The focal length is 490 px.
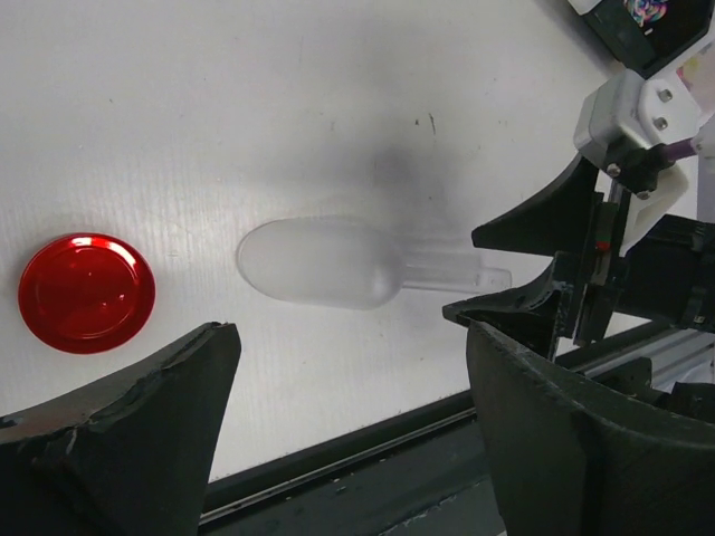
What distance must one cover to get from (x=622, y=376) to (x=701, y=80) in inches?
14.07

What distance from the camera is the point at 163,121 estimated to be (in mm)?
273

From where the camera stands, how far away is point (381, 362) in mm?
376

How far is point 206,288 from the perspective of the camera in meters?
0.295

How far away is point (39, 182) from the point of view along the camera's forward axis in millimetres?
242

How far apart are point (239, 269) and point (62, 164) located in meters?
0.112

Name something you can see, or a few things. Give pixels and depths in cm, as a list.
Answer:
- red lid [86,290]: 25.2 cm
- scoop [326,262]: 34.1 cm

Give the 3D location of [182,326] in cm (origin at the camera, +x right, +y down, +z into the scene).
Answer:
(-10.5, 3.5, 28.8)

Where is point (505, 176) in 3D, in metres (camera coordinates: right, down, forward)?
(0.134, -0.082, 0.440)

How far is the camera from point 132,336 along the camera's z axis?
272mm

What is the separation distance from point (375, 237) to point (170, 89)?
169mm

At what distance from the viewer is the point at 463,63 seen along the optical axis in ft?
1.312

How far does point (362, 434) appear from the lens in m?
0.373

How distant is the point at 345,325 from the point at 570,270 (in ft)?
0.533

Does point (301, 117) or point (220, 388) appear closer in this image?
point (220, 388)

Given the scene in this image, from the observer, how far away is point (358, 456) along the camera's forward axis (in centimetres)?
37.3

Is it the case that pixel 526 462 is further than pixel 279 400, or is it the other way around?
pixel 279 400

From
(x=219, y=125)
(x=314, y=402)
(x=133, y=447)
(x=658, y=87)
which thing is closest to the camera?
(x=133, y=447)
